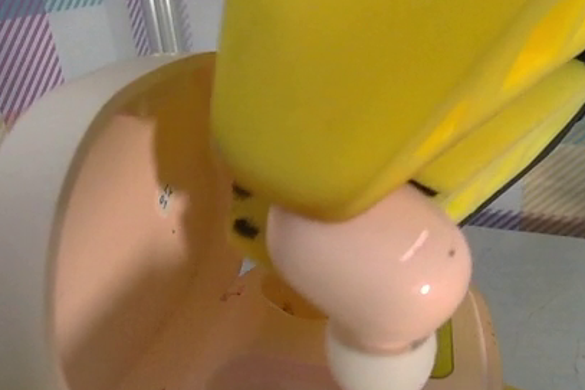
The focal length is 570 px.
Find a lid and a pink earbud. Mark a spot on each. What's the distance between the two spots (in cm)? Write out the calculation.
Lid: at (101, 255), depth ≈ 6.0 cm
Pink earbud: at (385, 272), depth ≈ 4.9 cm
Gap across the image ≈ 2.9 cm
Depth gap = 6.0 - 4.9 = 1.1 cm
Distance = sqrt(gap across the image^2 + depth gap^2) = sqrt(2.9^2 + 1.1^2) = 3.1 cm
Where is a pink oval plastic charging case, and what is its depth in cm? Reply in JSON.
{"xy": [117, 320], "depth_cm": 6.3}
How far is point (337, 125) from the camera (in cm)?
4.5
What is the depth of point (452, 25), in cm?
4.2
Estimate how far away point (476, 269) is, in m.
0.55
